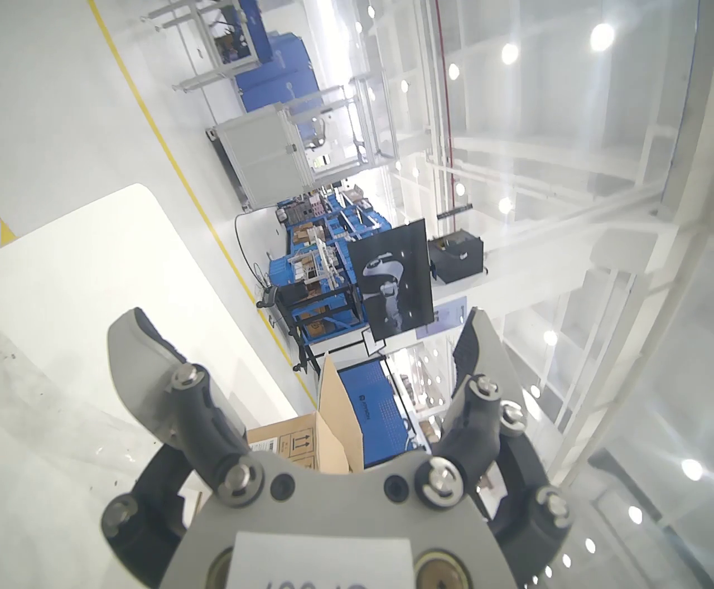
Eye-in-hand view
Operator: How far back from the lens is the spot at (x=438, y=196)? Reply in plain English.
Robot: Roughly 5.11 meters from the viewpoint.
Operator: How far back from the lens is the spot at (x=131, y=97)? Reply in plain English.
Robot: Roughly 1.65 meters from the viewpoint.
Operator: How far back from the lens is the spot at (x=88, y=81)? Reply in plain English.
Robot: Roughly 1.26 meters from the viewpoint.
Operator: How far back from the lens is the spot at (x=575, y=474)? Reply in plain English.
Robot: Roughly 4.13 meters from the viewpoint.
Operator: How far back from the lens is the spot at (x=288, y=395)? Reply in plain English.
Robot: Roughly 2.67 meters from the viewpoint.
